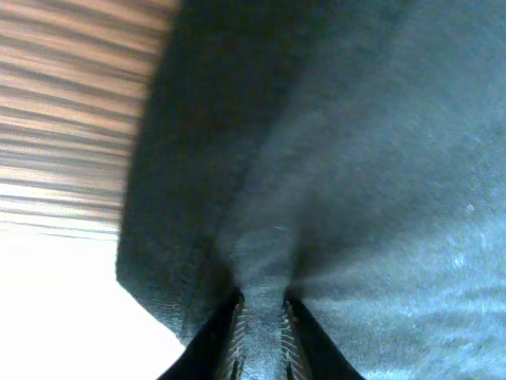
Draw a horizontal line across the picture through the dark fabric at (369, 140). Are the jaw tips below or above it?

The jaw tips appear below the dark fabric at (369, 140) in the picture.

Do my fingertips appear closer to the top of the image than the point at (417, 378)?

Yes.

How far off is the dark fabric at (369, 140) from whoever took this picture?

The depth is 68 mm.

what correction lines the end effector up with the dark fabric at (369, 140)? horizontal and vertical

Correction is 22 mm right and 51 mm up.

